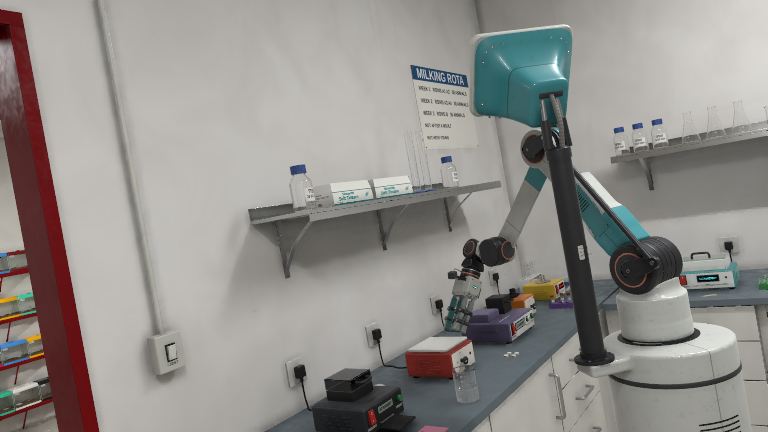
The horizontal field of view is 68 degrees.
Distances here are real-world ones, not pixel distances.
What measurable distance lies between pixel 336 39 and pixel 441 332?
1.382 meters

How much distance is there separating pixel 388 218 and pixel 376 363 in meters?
0.610

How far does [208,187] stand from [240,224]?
0.158m

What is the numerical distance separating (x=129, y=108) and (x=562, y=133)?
113.1cm

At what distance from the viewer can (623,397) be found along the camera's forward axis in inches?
52.55

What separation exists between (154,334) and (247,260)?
0.382 metres

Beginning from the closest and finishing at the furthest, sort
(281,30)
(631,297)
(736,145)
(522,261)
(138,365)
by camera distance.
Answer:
(631,297)
(138,365)
(281,30)
(736,145)
(522,261)

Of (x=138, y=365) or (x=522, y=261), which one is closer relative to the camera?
(x=138, y=365)

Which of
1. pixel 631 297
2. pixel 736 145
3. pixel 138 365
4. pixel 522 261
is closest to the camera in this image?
pixel 631 297

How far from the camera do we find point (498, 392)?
5.754ft

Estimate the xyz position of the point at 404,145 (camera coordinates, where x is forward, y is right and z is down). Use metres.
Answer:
(2.650, 0.095, -0.326)

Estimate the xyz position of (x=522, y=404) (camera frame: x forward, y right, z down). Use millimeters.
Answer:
(1883, 456, 620)

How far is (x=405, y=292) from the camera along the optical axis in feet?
8.195

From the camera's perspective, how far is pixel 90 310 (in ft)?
4.598

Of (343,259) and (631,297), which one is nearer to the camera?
(631,297)

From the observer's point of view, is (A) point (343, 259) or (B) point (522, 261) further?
(B) point (522, 261)

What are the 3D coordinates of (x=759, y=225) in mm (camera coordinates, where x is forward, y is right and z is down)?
(2800, 1836, 46)

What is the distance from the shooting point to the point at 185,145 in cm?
168.6

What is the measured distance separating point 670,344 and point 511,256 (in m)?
0.565

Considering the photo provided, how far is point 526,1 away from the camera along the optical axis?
3.327m

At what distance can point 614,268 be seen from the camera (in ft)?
4.606

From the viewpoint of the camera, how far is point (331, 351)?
81.54 inches

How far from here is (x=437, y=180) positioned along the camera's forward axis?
285.2 cm
